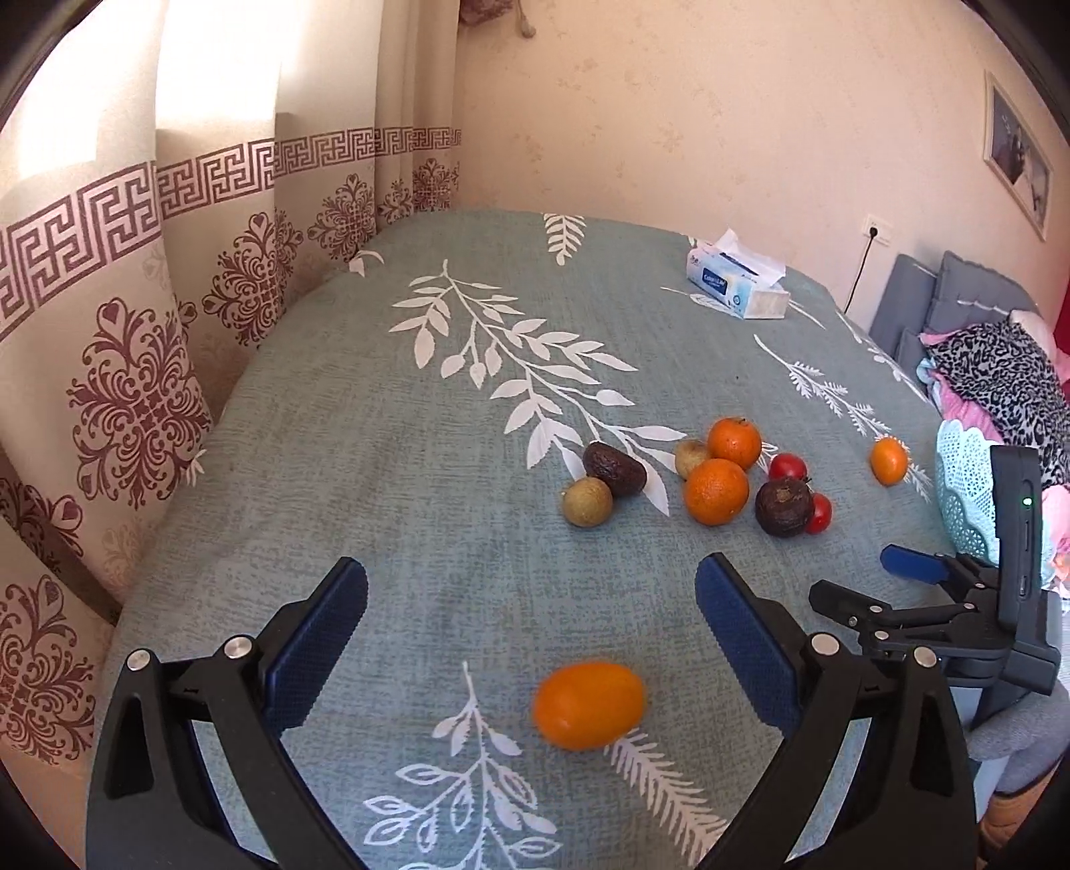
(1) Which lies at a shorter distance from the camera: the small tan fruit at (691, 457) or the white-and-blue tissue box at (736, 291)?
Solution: Pretty sure it's the small tan fruit.
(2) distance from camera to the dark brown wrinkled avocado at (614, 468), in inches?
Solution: That's 8.5 in.
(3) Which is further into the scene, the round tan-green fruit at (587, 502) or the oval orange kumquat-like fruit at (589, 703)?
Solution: The round tan-green fruit is more distant.
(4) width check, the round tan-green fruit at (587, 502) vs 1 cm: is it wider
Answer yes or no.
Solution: Yes.
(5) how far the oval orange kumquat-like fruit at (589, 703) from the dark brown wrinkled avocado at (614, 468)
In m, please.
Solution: Somewhere around 0.122 m.
